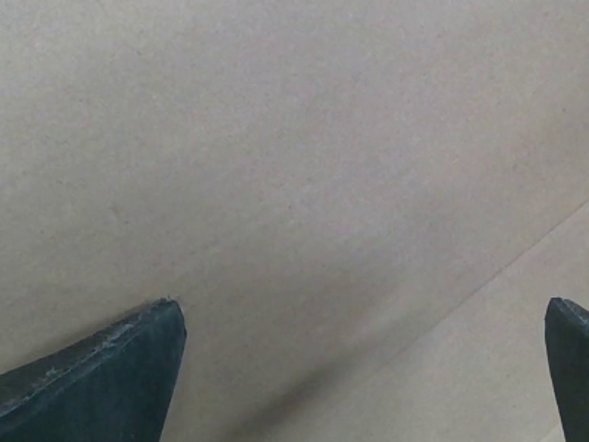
The scene depth at the surface at (262,304) is 166 millimetres.
The scene depth at the surface at (293,209) is 167 millimetres.
The scene depth at the surface at (264,282) is 166 millimetres.
